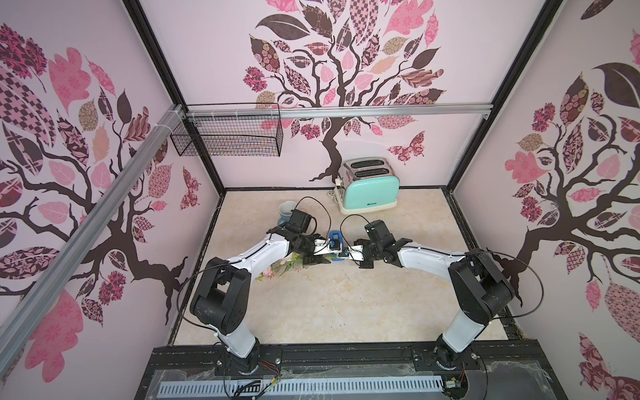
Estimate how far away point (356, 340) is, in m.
0.794
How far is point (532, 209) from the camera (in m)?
0.791
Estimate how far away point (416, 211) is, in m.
1.141
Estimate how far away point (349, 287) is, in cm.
90.8
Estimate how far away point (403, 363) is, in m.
0.749
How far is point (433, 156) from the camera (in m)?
1.155
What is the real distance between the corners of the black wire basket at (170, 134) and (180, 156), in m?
0.079
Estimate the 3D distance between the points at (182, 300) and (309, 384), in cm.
56.8
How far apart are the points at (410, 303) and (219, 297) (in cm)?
66.6
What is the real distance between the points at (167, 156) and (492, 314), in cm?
103.9
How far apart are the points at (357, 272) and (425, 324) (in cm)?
29.1
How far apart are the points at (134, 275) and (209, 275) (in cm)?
41.4
